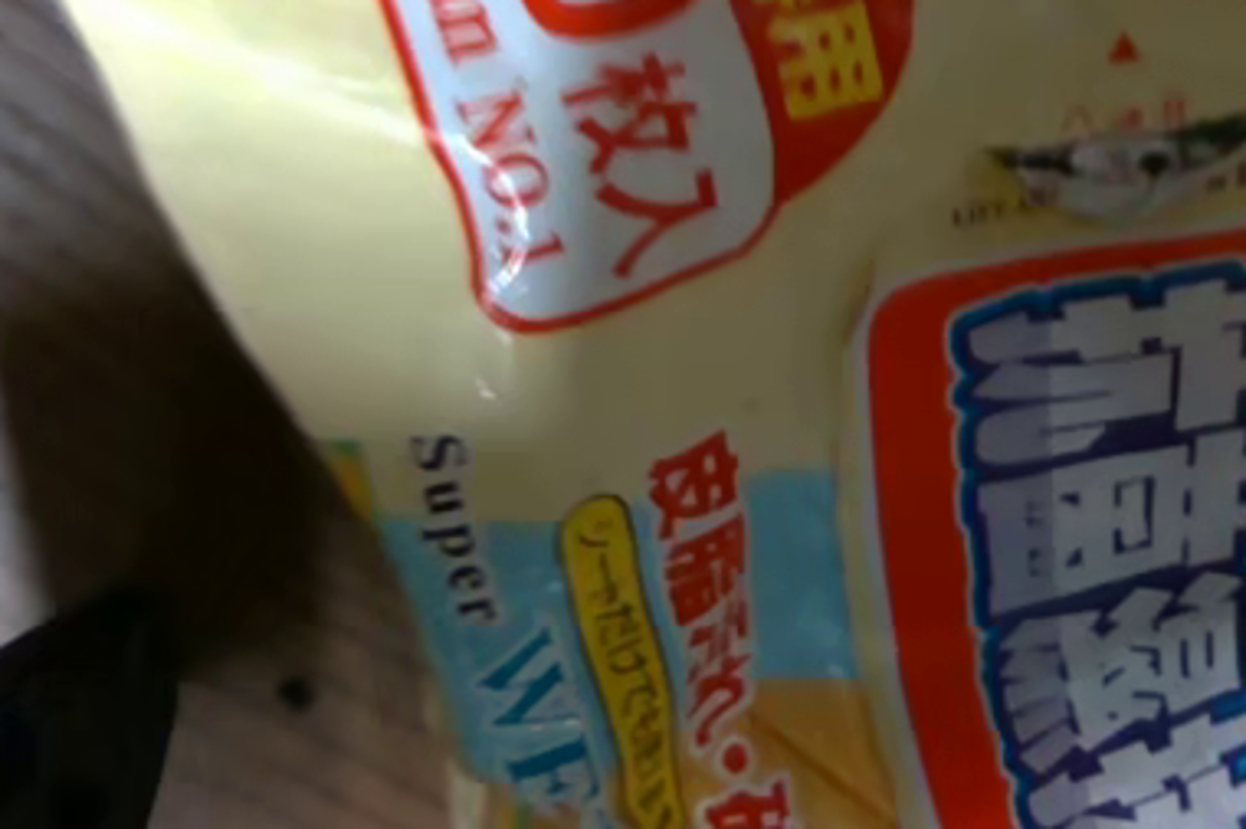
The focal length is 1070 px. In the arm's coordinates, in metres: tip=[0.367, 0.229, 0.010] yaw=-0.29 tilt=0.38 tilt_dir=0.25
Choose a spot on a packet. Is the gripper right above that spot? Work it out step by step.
Packet: pixel (726, 122)
Where the gripper would land: (673, 657)
Offset right in the picture ≈ 0.001 m
Offset up in the picture ≈ 0.048 m
Picture right, in the arm's axes = (cos(yaw), sin(yaw)) = (cos(-0.29), sin(-0.29)) = (0.958, -0.286)
Picture up, in the arm's axes = (-sin(yaw), cos(yaw)) = (0.286, 0.958)
Move = offset right · picture right + offset up · picture up = 0.001 · (0.958, -0.286) + 0.048 · (0.286, 0.958) = (0.015, 0.046) m
New position = tip + move = (0.367, 0.229) + (0.015, 0.046) = (0.382, 0.275) m
Length of the move = √(0.015² + 0.046²) = 0.048 m
Lined up (within 0.02 m)? 0.048 ≥ 0.02, so no
